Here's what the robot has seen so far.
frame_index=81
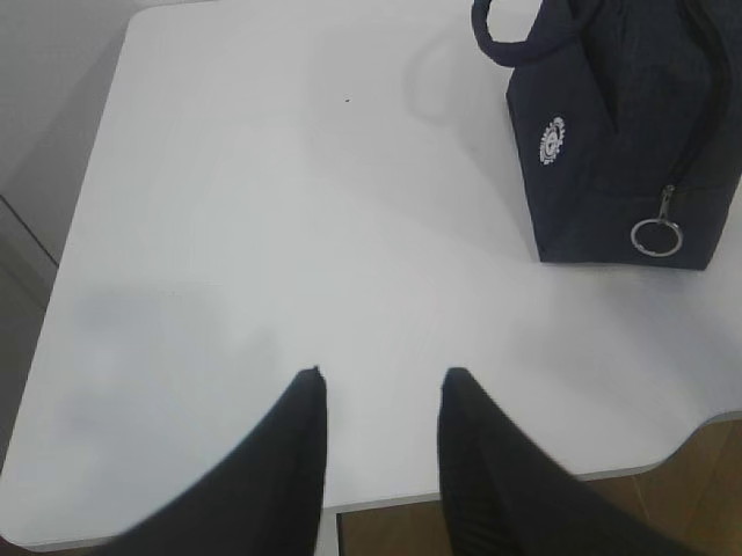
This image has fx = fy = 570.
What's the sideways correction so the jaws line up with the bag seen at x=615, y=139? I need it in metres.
0.147 m right.
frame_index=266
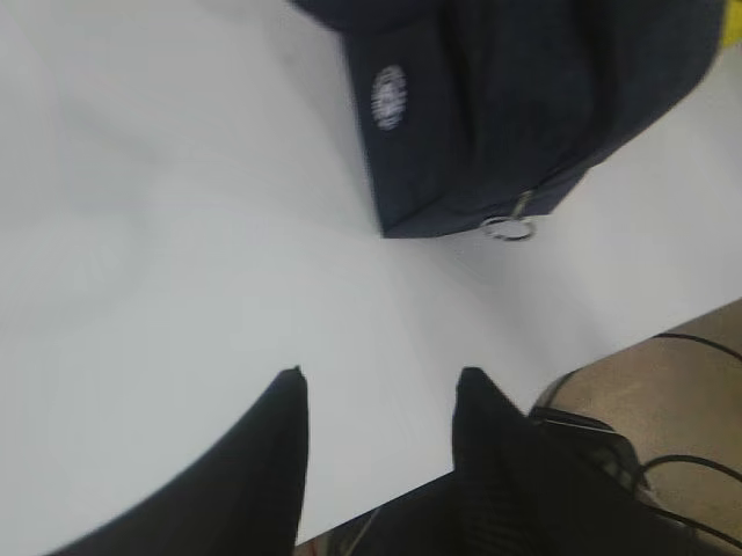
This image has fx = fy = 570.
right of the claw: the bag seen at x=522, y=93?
Yes.
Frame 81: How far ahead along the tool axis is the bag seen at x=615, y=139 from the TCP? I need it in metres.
About 0.261 m.
